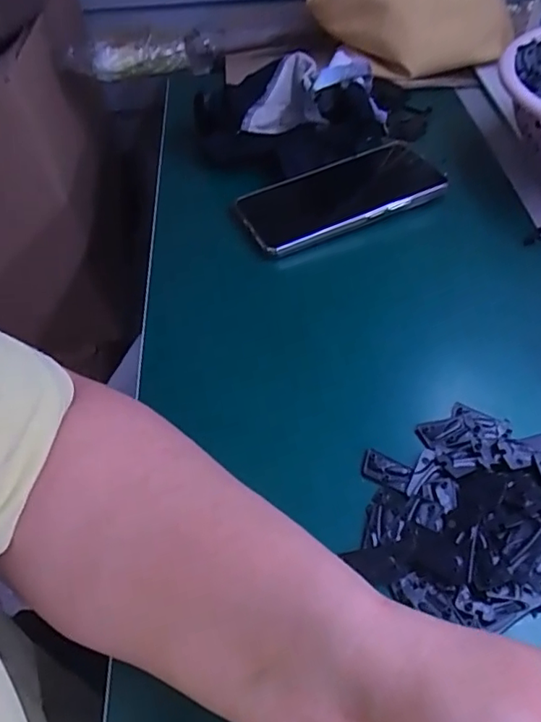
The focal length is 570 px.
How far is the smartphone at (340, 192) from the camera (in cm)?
46.8
